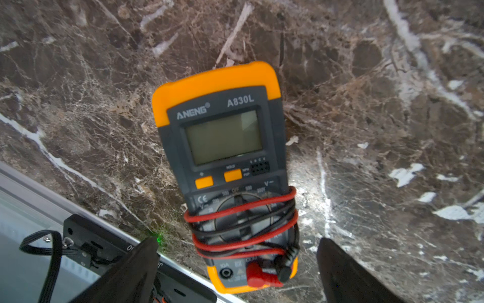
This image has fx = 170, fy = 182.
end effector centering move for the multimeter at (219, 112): 0.9 centimetres to the left, 6.4 centimetres up
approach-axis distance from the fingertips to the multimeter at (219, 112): 2.8 centimetres
